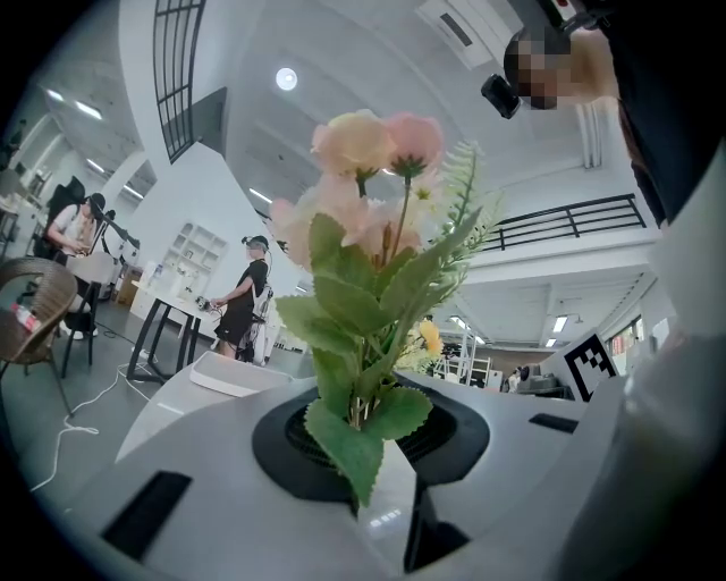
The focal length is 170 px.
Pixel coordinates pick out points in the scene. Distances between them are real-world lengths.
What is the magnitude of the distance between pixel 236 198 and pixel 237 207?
21.4 centimetres

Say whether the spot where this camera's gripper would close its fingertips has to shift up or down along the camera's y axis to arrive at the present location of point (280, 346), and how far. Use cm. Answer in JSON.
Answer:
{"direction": "down", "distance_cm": 189.7}

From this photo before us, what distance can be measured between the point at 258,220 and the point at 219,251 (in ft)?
3.349

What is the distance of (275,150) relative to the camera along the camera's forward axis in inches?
171.43

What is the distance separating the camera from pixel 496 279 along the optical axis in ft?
7.353

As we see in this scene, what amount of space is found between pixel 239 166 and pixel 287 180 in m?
1.909

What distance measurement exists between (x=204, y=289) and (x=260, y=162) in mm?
5156

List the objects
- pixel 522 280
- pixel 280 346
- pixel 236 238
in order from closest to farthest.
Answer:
pixel 522 280
pixel 236 238
pixel 280 346

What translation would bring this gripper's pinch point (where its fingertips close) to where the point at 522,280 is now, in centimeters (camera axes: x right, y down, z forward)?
(228.1, -17.1, 185.7)

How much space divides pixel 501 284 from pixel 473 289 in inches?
22.15

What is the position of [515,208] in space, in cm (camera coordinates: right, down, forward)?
(362.0, -193.7, 308.8)

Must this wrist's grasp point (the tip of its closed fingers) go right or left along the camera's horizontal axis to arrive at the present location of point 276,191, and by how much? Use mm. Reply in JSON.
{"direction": "left", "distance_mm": 3589}

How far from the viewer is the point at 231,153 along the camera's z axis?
12.251ft

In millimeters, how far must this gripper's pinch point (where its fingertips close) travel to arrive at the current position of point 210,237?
3860

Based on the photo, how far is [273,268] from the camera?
335.8 cm

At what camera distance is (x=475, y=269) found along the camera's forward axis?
259.0 centimetres

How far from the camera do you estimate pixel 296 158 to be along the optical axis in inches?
183.20

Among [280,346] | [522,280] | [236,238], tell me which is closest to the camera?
[522,280]

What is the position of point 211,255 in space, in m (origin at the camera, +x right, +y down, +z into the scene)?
(-2.820, -0.612, 2.526)

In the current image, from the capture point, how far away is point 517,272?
1.988m

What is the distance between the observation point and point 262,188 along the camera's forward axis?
5882 millimetres

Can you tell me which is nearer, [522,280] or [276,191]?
[522,280]

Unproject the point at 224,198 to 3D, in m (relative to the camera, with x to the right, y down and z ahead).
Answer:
(-2.788, -1.813, 2.612)

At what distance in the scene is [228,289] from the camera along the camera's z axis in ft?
9.250

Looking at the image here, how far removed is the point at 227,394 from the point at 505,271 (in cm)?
312.1

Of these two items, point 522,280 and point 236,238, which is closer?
point 522,280
